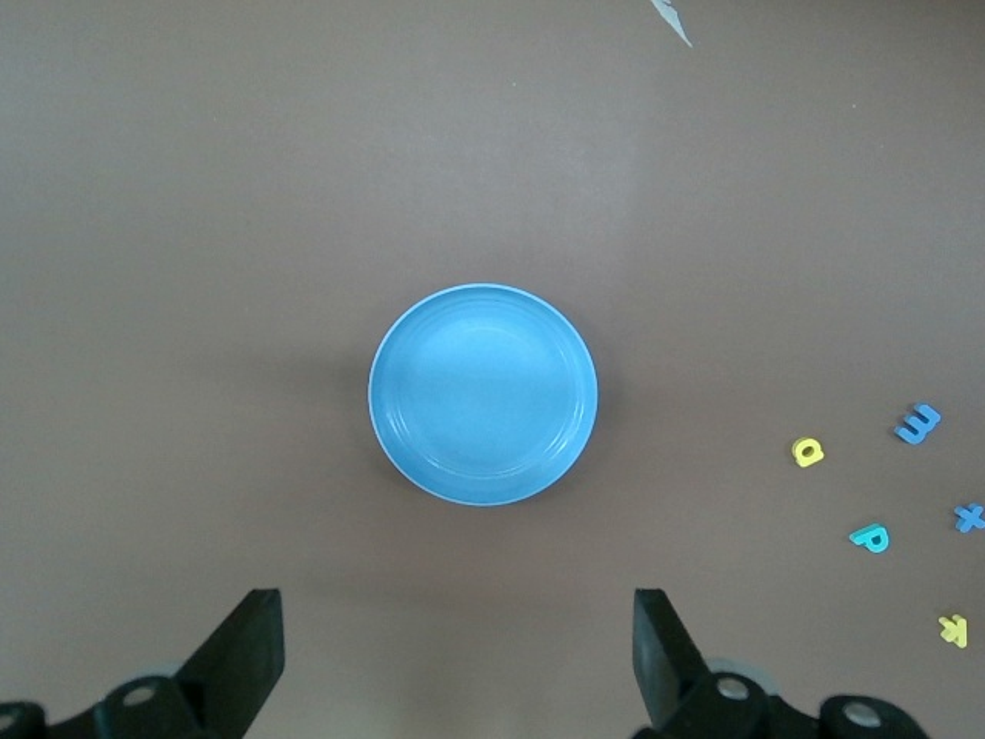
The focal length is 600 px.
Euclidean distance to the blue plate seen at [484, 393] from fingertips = 372 mm
